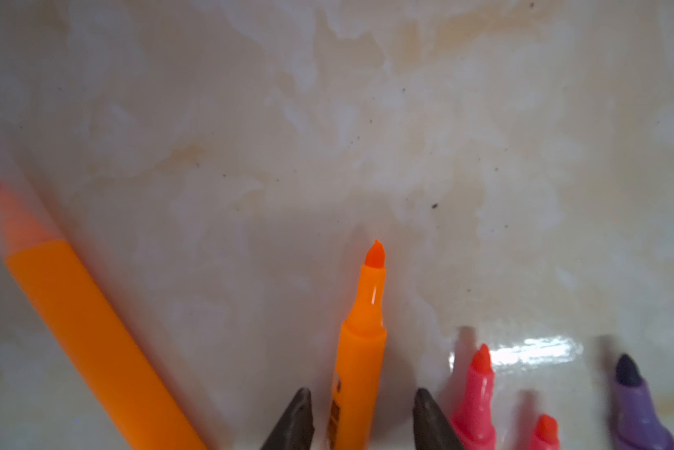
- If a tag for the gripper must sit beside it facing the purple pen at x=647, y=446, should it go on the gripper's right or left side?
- Right.
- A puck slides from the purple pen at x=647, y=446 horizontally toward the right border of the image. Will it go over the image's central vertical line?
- No.
